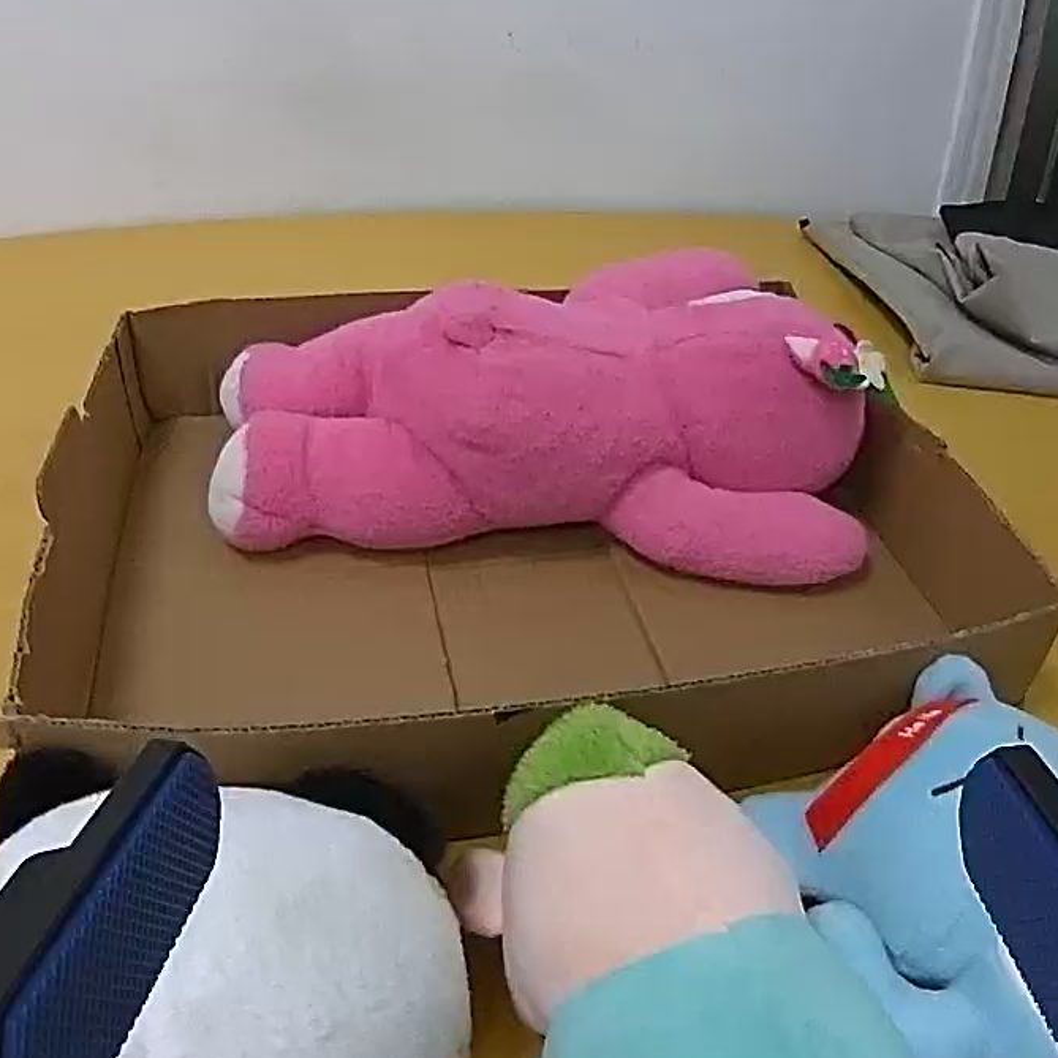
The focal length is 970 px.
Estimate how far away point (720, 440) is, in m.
0.549
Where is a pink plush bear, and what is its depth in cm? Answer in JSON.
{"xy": [541, 415], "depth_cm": 52.8}
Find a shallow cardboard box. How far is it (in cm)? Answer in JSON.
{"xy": [984, 589], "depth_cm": 50.3}
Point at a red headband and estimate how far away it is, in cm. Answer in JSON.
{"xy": [883, 775], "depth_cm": 34.4}
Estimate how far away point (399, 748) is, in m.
0.339
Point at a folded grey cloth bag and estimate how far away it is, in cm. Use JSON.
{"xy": [1016, 312], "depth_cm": 85.8}
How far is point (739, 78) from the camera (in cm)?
109.5
